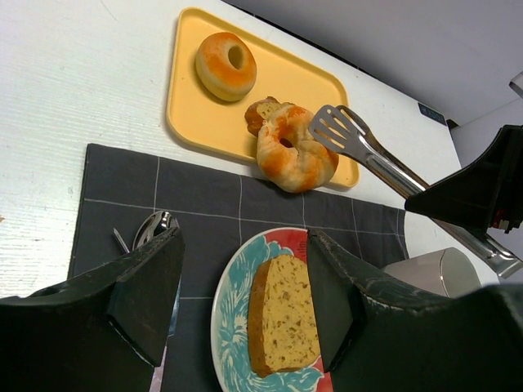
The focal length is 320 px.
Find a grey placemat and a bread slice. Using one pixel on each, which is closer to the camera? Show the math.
Grey placemat: at (221, 208), depth ≈ 36.2 cm
Bread slice: at (282, 334), depth ≈ 31.1 cm
Comparison: 31.1 < 36.2
Closer to the camera: bread slice
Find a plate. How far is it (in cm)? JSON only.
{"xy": [230, 349], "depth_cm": 29.4}
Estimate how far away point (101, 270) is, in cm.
9.3
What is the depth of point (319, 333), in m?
0.12
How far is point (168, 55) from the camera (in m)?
0.40
